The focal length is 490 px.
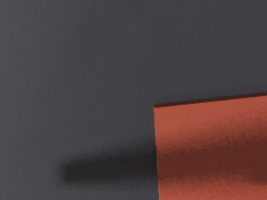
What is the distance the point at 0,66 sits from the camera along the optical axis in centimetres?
15.1

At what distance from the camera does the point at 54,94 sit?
157 millimetres

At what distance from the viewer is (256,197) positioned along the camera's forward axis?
6.97 inches

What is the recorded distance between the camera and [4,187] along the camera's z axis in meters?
0.166

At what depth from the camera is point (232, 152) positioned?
170 millimetres

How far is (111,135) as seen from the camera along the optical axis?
16.5cm
